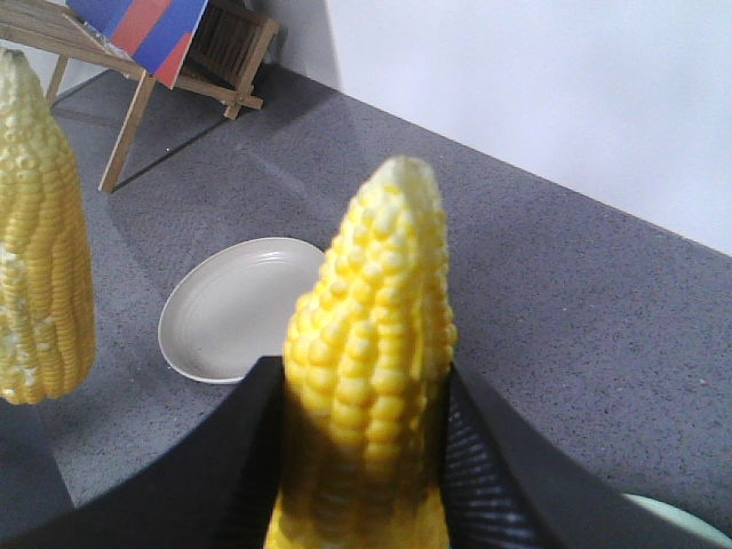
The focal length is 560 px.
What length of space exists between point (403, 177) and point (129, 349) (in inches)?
24.35

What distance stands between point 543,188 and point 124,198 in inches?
24.35

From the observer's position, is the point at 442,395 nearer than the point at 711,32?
Yes

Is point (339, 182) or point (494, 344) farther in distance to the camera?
point (339, 182)

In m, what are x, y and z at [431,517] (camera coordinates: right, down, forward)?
(0.013, 0.052, 0.113)

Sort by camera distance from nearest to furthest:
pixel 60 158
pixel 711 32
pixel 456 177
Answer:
1. pixel 60 158
2. pixel 711 32
3. pixel 456 177

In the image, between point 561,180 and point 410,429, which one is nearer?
point 410,429

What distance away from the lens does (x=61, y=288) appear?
24.5cm

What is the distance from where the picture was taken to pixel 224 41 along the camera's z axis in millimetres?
1055

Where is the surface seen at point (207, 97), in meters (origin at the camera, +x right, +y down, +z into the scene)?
(-0.296, -0.300, 1.061)

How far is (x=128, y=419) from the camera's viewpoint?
0.575 metres

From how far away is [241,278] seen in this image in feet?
2.212

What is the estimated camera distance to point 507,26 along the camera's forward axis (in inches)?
23.83

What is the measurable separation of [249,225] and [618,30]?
482 mm

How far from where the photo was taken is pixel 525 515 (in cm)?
6.9

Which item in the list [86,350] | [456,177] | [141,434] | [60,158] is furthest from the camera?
[456,177]

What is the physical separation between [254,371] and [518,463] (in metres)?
0.054

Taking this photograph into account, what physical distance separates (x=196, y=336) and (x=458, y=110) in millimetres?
433

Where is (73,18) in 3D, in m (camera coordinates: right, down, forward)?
(-0.542, -0.444, 1.056)

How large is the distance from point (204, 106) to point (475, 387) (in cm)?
102.9

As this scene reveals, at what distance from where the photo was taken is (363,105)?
2.967 feet

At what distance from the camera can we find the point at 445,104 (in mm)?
754

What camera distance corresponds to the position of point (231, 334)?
2.028 feet
